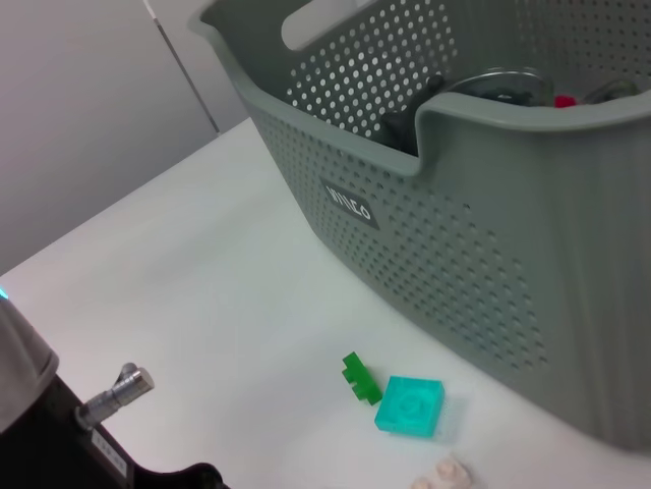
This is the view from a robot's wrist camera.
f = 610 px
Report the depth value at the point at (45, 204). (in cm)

Roughly 80.2 centimetres.

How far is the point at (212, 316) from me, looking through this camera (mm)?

Around 492 millimetres.

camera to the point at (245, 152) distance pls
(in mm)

687 millimetres.

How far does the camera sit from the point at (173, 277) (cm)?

It's about 55.4 centimetres away.

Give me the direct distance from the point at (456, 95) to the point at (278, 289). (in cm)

That's roughly 30.6 centimetres.

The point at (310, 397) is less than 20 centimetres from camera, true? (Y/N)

N.

